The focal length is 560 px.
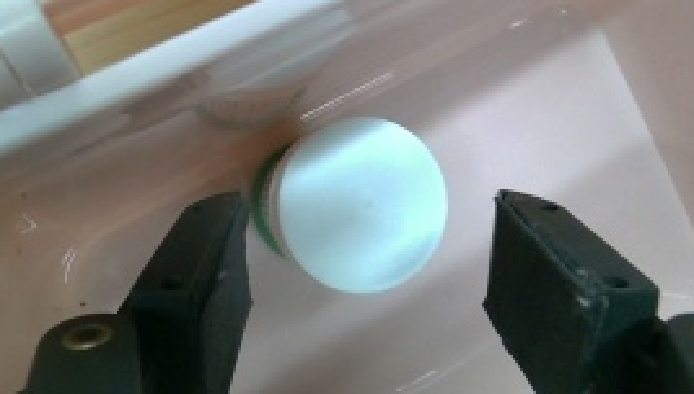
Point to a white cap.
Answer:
[356,200]

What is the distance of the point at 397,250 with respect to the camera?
100mm

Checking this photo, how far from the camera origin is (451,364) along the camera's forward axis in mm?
191

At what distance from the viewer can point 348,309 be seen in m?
0.181

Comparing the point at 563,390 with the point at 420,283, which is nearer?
the point at 563,390

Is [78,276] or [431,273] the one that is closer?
[78,276]

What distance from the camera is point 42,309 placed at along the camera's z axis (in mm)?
157

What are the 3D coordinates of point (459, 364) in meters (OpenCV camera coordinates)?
(0.038, 0.057, 0.192)

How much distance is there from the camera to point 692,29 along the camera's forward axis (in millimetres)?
184

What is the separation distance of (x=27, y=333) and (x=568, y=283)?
0.482 feet

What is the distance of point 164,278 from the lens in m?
0.073

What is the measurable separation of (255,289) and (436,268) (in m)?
0.061

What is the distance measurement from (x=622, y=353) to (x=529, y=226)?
24 millimetres

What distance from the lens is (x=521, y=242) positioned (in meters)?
0.091

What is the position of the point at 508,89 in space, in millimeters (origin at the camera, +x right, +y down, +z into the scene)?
(56, -38, 200)

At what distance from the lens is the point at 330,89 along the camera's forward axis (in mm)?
180

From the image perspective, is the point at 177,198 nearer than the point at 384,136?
No
